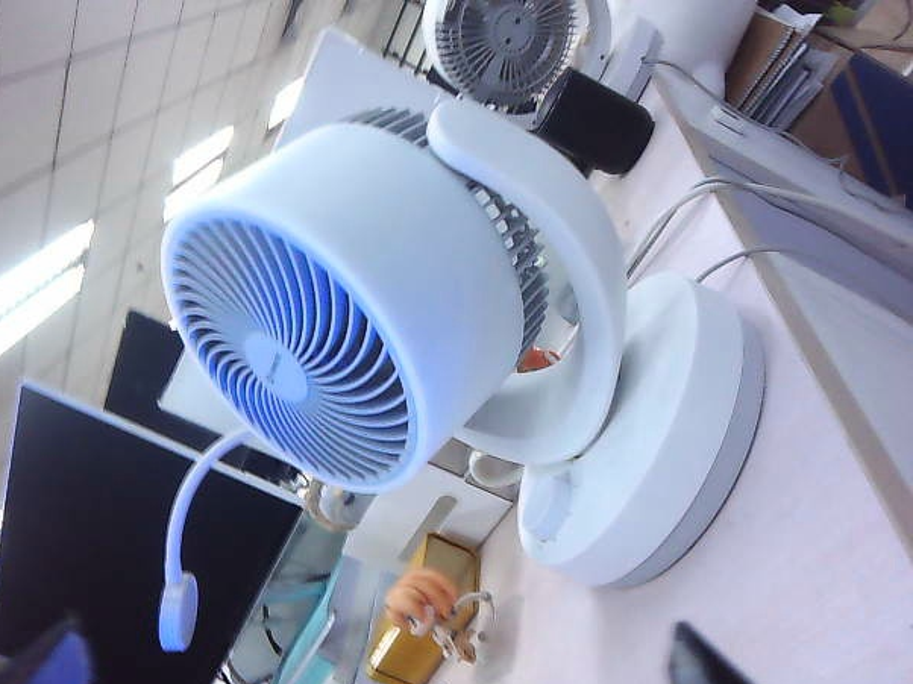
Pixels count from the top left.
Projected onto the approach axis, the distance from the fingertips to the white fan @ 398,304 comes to 225 mm.
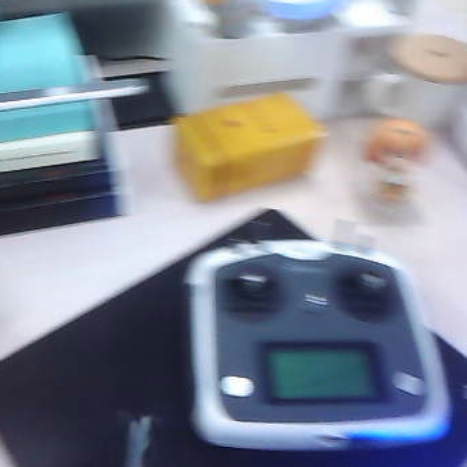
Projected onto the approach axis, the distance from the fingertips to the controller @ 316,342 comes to 261 mm.
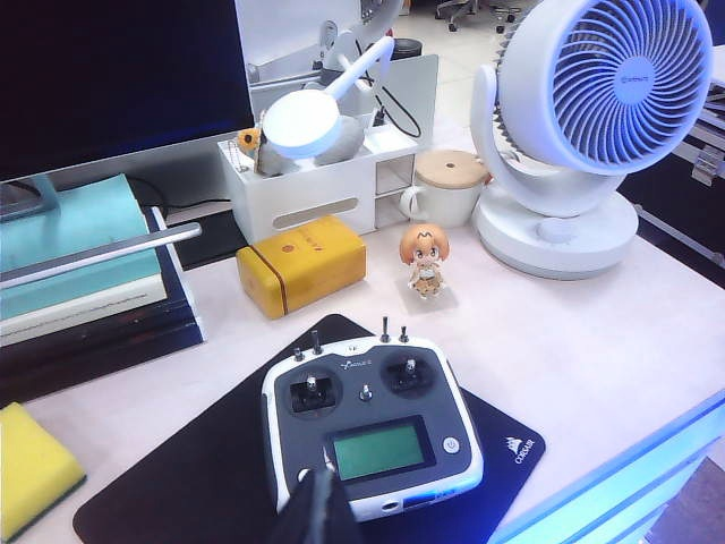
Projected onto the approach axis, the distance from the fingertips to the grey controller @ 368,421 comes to 253 mm.
